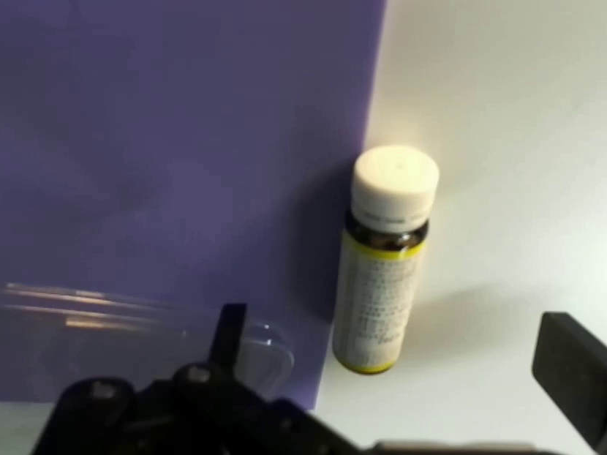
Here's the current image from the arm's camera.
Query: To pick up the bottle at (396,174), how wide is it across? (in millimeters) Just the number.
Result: 23
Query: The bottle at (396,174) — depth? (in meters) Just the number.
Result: 0.142
